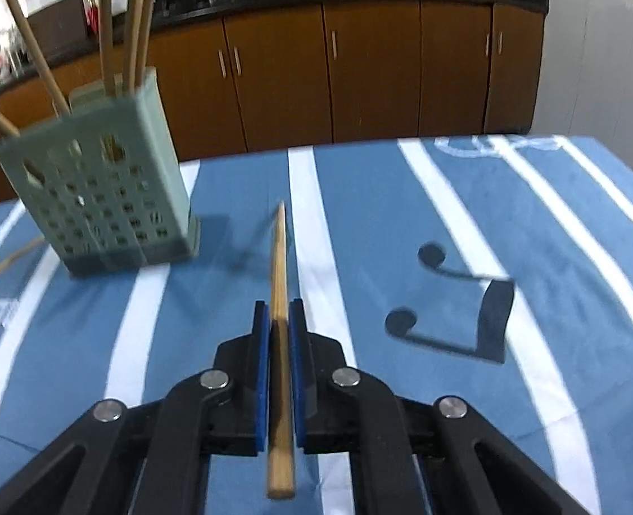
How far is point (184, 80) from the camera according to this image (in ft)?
3.751

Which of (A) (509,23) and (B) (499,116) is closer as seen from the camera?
(A) (509,23)

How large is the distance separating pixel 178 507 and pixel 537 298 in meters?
0.260

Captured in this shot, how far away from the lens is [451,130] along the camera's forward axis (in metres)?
1.535

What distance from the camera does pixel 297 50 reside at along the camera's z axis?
1.159m

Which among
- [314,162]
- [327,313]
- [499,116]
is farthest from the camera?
[499,116]

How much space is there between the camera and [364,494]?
1.85 inches

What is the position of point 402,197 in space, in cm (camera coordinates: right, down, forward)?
(8.2, -5.5, 31.7)

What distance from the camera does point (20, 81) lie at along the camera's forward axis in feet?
2.997

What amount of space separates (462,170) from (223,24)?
1.134m

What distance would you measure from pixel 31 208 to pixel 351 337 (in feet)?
0.842

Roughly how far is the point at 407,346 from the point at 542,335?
0.331 feet

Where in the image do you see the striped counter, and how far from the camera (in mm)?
(561,254), 248 mm

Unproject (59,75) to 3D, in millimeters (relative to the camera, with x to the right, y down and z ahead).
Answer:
(-1030, -724, 968)

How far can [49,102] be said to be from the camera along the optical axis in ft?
3.368

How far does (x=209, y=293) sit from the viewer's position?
24.3cm

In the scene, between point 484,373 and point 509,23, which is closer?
point 484,373

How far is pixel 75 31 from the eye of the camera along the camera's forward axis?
3.912ft
